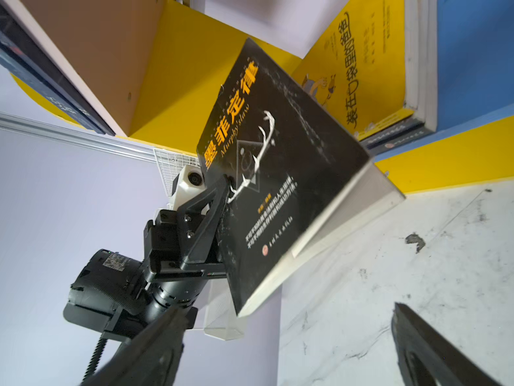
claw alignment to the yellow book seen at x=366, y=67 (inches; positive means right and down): [+3.0, -3.6]
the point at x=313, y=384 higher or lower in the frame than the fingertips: lower
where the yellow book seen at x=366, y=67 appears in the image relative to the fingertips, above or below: above
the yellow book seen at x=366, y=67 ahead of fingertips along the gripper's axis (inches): 6.2
